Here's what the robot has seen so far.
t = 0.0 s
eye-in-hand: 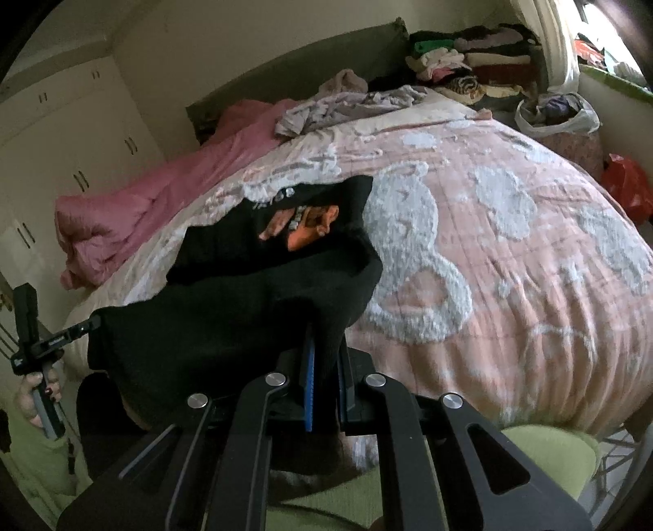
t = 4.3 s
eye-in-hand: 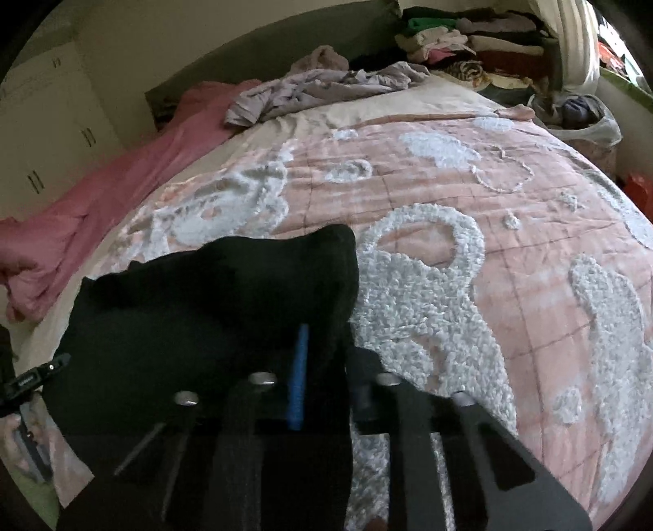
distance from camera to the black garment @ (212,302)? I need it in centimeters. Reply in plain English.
The black garment @ (212,302) sits about 15.6cm away.
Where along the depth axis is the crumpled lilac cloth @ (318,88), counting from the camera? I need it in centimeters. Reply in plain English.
It's about 64.4cm away.
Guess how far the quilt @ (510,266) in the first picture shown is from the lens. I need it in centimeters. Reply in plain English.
Looks like 19.4cm.
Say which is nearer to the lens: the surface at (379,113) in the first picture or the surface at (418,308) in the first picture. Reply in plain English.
The surface at (418,308) in the first picture sits closer.
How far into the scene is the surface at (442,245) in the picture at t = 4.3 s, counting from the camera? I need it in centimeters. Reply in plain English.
Roughly 16.6cm from the viewpoint.
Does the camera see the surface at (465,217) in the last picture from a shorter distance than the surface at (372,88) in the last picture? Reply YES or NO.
YES
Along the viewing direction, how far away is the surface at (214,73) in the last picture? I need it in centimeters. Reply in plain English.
That's 129.8cm.
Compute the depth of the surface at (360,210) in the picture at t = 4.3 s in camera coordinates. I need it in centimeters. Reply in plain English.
Roughly 22.2cm from the viewpoint.
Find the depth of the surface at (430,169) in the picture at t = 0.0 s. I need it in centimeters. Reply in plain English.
The depth is 37.5cm.
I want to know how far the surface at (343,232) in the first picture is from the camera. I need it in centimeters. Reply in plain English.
The camera is 29.7cm from the surface at (343,232) in the first picture.
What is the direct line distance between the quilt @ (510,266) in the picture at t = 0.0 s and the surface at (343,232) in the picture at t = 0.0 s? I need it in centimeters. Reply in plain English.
Straight line: 19.3cm.
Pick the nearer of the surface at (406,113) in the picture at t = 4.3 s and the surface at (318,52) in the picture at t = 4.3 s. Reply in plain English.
The surface at (406,113) in the picture at t = 4.3 s.
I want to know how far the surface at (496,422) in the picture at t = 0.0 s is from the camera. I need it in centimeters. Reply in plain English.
Around 13.2cm.
